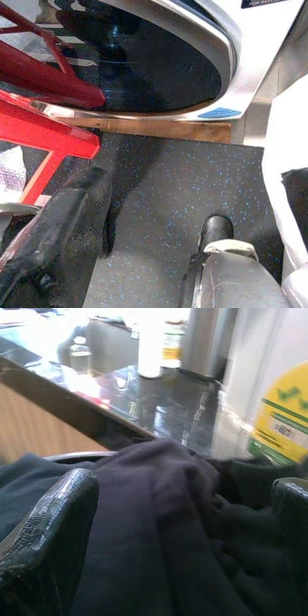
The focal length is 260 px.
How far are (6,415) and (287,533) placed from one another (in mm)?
992

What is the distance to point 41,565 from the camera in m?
0.06

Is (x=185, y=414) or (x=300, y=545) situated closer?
(x=300, y=545)

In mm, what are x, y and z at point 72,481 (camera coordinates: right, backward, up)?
(-26, -86, -6)

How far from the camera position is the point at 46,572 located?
0.06 m

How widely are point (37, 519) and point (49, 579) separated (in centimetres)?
1.5

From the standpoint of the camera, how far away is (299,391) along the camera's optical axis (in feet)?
0.47

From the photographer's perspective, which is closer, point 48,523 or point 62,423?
point 48,523

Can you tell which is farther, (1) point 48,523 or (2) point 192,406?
(2) point 192,406

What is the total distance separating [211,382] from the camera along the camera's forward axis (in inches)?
27.13

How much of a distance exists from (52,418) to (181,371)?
14.71 inches

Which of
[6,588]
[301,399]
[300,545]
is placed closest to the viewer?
[6,588]

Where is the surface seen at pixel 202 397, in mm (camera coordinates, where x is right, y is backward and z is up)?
(118, -623, 154)

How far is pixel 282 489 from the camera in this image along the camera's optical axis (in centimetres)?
9.2

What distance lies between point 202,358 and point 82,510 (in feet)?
2.18

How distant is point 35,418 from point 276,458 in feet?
2.45

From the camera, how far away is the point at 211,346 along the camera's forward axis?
61.7 cm

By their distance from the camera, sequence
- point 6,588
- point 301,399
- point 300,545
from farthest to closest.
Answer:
1. point 301,399
2. point 300,545
3. point 6,588

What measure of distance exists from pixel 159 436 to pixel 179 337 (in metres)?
0.32

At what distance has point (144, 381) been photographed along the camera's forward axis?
0.68 metres

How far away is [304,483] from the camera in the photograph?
0.288 ft

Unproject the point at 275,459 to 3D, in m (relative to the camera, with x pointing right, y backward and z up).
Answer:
(0.079, -0.168, 0.001)

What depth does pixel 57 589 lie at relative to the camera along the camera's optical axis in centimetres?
6.8
